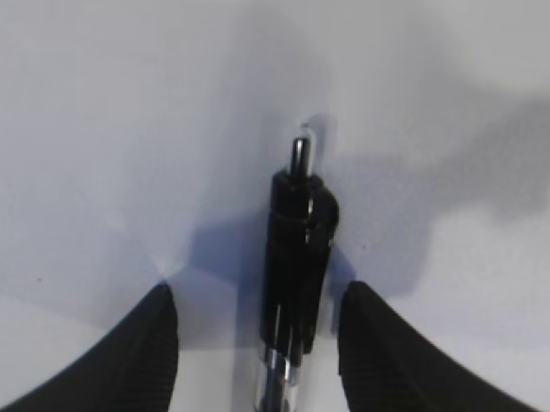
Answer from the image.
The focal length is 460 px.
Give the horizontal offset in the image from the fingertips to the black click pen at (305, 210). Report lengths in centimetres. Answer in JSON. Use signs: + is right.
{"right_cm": 1.1}

